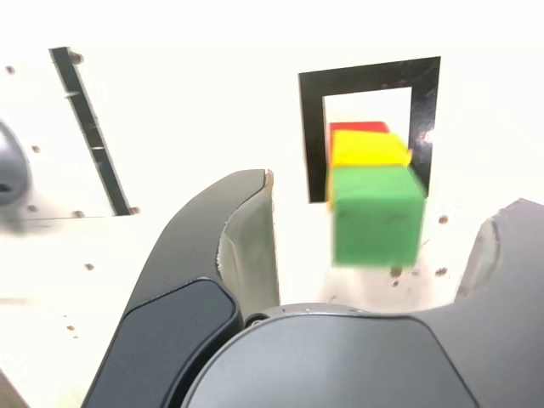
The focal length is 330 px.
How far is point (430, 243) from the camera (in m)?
0.29
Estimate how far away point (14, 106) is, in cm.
28.3
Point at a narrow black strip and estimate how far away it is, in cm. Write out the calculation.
Position in the image: (92, 131)
Endpoints: (57, 48), (124, 214)
Size in pixels = sqrt((124 - 57)**2 + (214 - 48)**2) = 179 px
Physical size ~ 14.8 cm
Depth = focal length * physical size / size in pixels = 330 * 14.8 / 179 = 27.3 cm
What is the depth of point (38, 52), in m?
0.26
